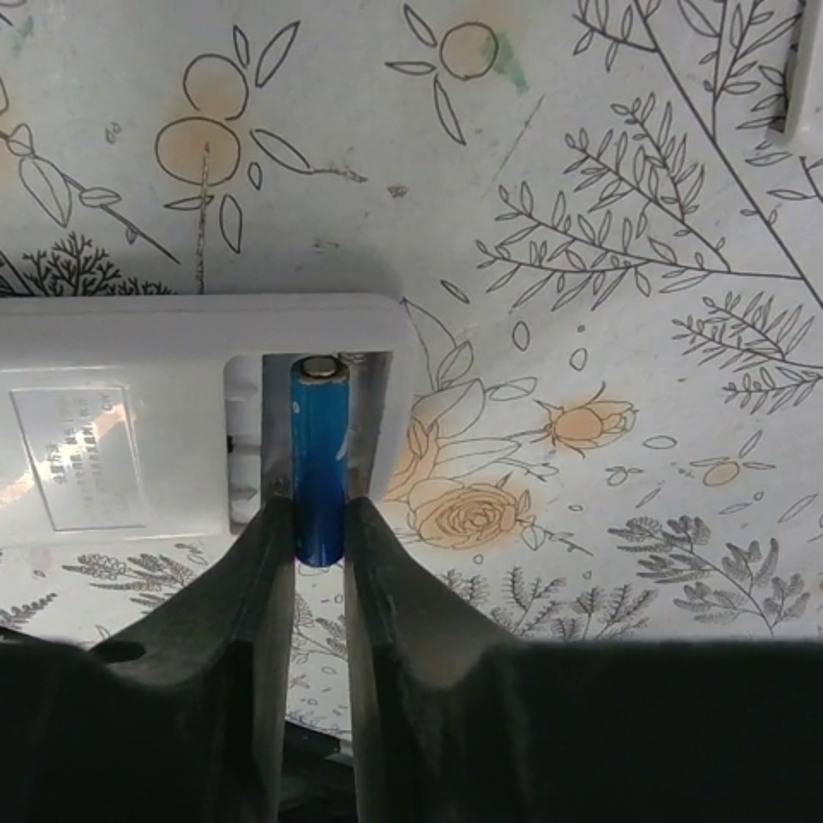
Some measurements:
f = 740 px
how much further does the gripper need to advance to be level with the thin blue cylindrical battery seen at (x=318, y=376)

0.5 centimeters

